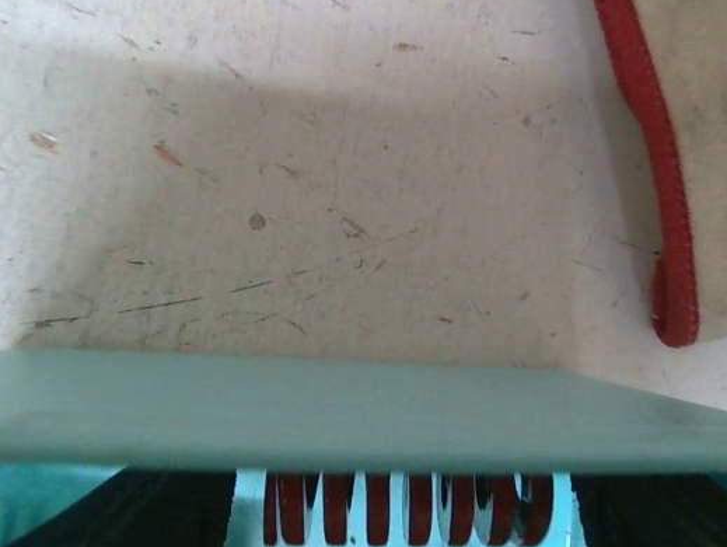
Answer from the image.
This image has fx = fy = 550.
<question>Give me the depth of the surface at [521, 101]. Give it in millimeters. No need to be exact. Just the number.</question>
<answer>124</answer>
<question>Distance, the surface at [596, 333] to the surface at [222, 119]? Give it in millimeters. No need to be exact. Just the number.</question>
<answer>99</answer>
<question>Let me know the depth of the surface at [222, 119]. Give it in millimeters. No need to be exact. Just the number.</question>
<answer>118</answer>
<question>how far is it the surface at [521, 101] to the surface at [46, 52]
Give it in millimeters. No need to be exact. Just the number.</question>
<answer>104</answer>
